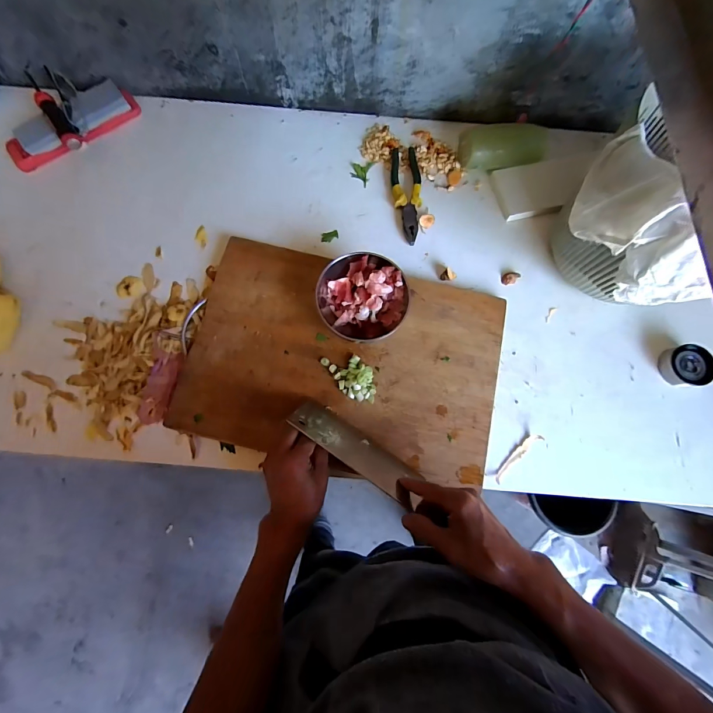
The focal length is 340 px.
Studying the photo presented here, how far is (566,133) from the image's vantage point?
0.74m

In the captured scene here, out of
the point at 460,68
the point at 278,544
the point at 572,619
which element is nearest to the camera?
the point at 572,619

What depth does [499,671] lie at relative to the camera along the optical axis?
0.815 feet

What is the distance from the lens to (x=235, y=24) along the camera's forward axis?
561 millimetres

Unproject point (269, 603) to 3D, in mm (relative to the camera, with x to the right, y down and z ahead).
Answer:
(-97, 275, 383)

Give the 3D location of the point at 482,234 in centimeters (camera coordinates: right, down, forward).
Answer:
(23.4, -22.6, 63.4)

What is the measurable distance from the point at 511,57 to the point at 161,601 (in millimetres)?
1766

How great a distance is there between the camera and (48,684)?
1.16 metres

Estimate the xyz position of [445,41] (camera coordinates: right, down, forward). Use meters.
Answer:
(0.146, -0.518, 0.564)

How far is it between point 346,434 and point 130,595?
127.6 centimetres

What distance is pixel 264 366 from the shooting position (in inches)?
21.29

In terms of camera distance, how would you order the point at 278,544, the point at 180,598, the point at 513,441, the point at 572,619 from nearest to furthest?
1. the point at 572,619
2. the point at 278,544
3. the point at 513,441
4. the point at 180,598

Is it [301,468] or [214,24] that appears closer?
[301,468]

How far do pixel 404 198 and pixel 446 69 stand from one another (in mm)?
233

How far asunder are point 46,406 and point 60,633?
1.21 metres

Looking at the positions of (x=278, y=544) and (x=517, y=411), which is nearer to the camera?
(x=278, y=544)

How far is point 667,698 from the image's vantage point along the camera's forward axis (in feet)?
0.94

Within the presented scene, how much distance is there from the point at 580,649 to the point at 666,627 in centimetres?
144.4

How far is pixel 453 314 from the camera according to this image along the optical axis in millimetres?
571

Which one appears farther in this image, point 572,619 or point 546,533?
point 546,533

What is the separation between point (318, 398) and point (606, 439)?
47.5cm

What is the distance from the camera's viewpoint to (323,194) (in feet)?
2.13

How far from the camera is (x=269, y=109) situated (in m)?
0.69
